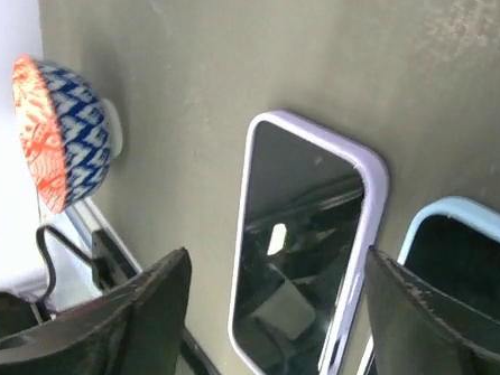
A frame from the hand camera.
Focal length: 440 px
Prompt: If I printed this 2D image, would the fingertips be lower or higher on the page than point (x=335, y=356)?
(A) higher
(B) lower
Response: (A) higher

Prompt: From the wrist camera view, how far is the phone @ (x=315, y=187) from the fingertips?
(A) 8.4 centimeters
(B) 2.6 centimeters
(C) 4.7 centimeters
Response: (C) 4.7 centimeters

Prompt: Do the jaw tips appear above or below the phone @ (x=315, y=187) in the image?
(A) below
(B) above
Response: (A) below

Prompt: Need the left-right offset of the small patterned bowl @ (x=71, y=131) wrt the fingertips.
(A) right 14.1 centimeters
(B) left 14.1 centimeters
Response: (B) left 14.1 centimeters

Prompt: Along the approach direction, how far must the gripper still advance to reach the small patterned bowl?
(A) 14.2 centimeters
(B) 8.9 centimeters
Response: (A) 14.2 centimeters

